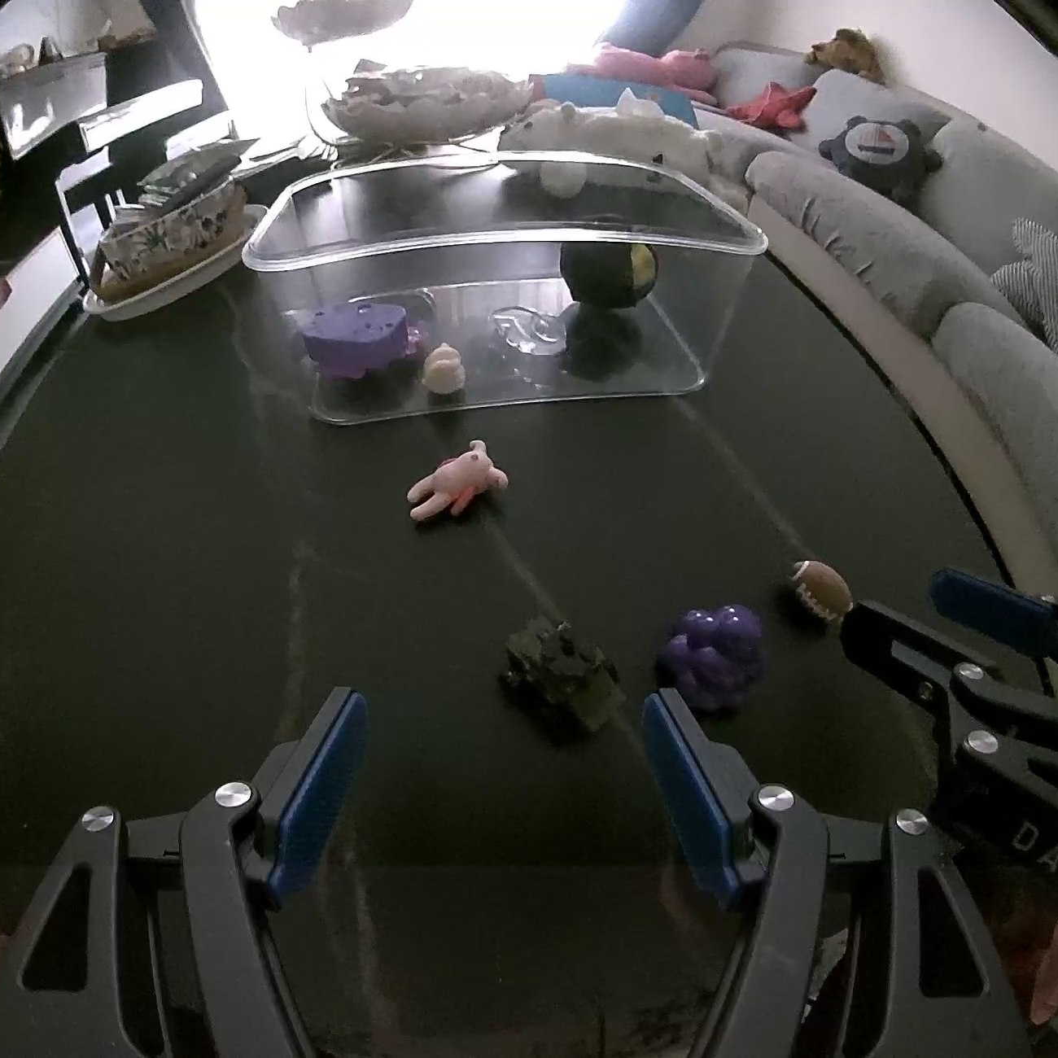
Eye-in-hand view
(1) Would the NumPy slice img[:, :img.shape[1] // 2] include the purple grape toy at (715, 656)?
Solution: No
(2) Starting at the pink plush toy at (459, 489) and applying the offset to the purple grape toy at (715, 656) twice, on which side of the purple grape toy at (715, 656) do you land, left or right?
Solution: Right
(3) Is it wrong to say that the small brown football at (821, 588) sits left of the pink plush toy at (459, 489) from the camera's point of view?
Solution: Yes
